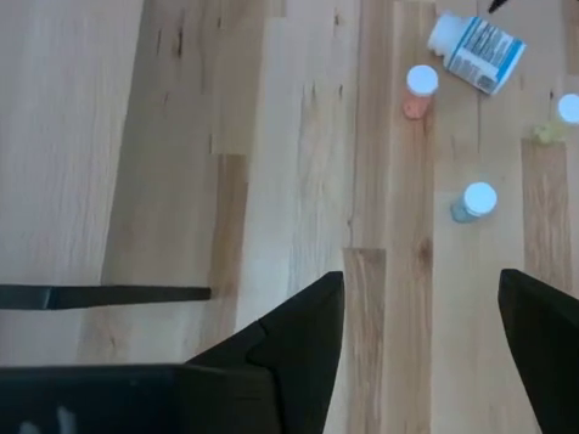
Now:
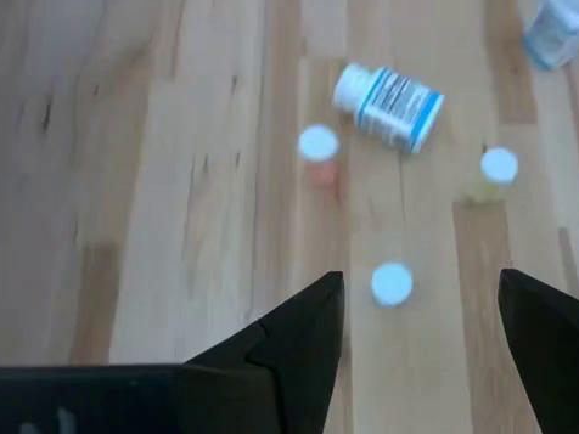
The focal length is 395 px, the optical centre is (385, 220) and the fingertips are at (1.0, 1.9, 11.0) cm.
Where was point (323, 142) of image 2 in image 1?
[428, 78]
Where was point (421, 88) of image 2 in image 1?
[506, 35]
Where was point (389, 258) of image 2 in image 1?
[466, 184]
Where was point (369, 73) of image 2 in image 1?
[462, 18]
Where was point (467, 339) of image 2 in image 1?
[526, 255]
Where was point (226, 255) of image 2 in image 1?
[333, 172]
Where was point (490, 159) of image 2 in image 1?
[564, 103]
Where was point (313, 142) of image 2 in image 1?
[419, 78]
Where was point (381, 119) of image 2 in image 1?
[470, 61]
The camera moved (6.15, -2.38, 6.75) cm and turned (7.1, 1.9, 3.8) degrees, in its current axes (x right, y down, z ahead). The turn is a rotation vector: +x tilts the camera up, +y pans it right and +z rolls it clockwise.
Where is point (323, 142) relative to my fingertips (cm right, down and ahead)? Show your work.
In image 1: (428, 78)
Lens distortion: small
Without the rotation = (428, 78) rotated by (-7.1, -1.9, -3.8) degrees = (406, 129)
Parallax in x = 406 − 323 = 83 px
Pixels from centre = 406 − 385 = 21 px
Depth = (focal length × move right − pixels from centre × move ahead) ÷ parallax = (395 × 6.15 − 21 × 6.75) ÷ 83 = (2429.25 − 141.75) ÷ 83 = 2287.5 ÷ 83 = 27.6 cm
Right of the camera = (x − centre x) × depth ÷ focal length = (323 − 385) × 27.6 ÷ 395 = -4.3 cm
Down from the camera = (y − centre y) × depth ÷ focal length = (142 − 220) × 27.6 ÷ 395 = -5.5 cm
From the fingertips = (right, down, depth) − fingertips = (-4.3, -5.5, 27.6) − (1.0, 1.9, 11.0) = (-5.3, -7.4, 16.6) cm
Would closing now pinch that exact spot? no
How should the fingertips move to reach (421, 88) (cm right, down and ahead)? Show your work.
In image 1: (506, 35)
Lens distortion: small
Without the rotation = (506, 35) rotated by (-7.1, -1.9, -3.8) degrees = (476, 86)
Parallax in x = 476 − 421 = 55 px
Pixels from centre = 476 − 385 = 91 px
Depth = (focal length × move right − pixels from centre × move ahead) ÷ parallax = (395 × 6.15 − 91 × 6.75) ÷ 55 = (2429.25 − 614.25) ÷ 55 = 1815 ÷ 55 = 33.0 cm
Right of the camera = (x − centre x) × depth ÷ focal length = (421 − 385) × 33.0 ÷ 395 = 3.0 cm
Down from the camera = (y − centre y) × depth ÷ focal length = (88 − 220) × 33.0 ÷ 395 = -11.0 cm
From the fingertips = (right, down, depth) − fingertips = (3.0, -11.0, 33.0) − (1.0, 1.9, 11.0) = (2.0, -12.9, 22.0) cm
Would closing now pinch that exact spot? no
